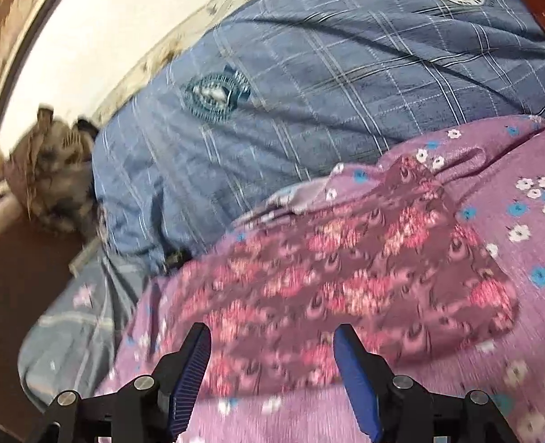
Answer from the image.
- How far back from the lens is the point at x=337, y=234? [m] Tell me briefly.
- Roughly 0.341 metres.
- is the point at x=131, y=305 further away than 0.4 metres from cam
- Yes.
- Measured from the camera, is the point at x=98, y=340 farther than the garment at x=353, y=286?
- Yes.
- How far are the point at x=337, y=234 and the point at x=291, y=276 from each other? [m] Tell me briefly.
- About 0.078 metres, straight-line.
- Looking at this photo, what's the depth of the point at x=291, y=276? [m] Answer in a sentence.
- It's 0.331 metres away.
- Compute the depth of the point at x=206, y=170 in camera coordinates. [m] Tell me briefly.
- Roughly 0.551 metres.
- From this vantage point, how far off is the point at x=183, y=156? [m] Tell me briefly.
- Close to 0.565 metres.
